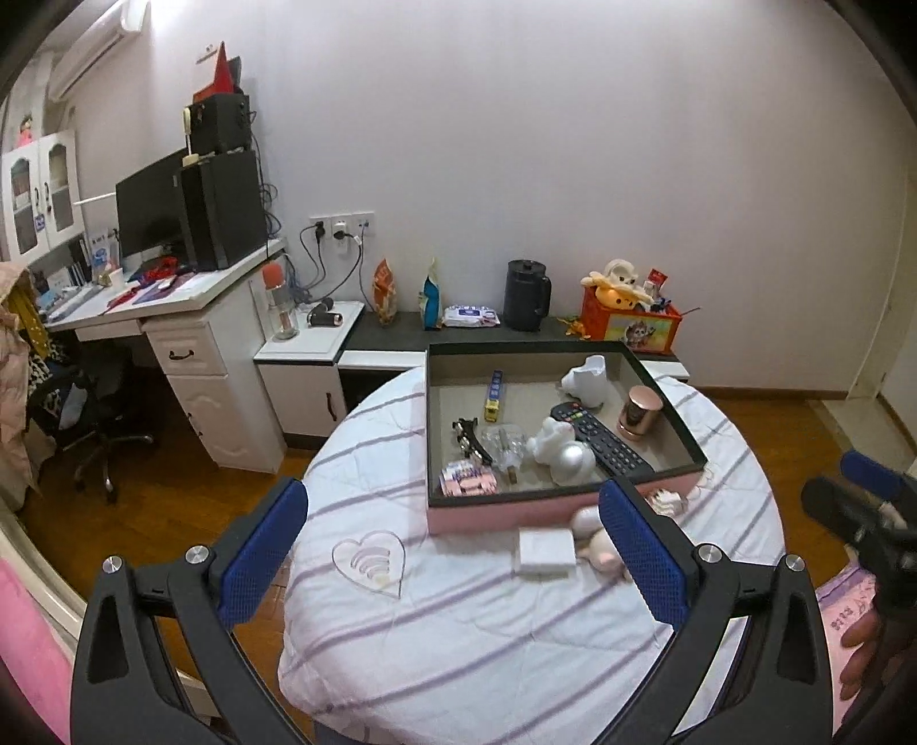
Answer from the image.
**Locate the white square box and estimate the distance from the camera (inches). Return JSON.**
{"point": [545, 552], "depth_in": 10.2}

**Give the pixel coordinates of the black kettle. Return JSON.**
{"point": [526, 295]}

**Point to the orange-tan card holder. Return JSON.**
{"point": null}

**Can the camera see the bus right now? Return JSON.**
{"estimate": false}

